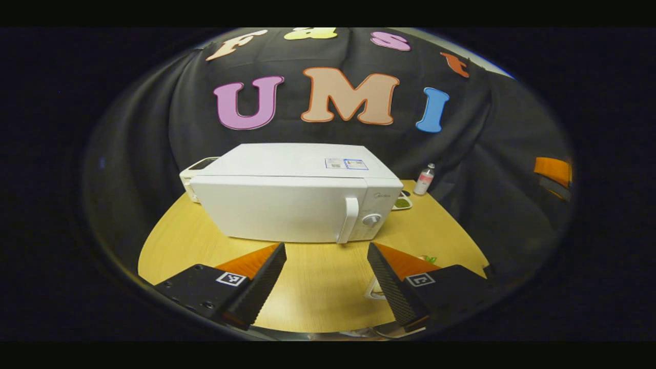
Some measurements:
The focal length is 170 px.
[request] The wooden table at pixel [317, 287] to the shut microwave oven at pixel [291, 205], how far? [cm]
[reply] 22.5 centimetres
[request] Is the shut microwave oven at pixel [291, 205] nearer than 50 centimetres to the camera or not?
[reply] yep
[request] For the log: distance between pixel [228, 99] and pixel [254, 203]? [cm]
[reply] 55.3 centimetres
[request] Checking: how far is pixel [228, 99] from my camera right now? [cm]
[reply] 48.9 centimetres
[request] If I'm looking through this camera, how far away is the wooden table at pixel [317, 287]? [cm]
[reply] 30.7 centimetres
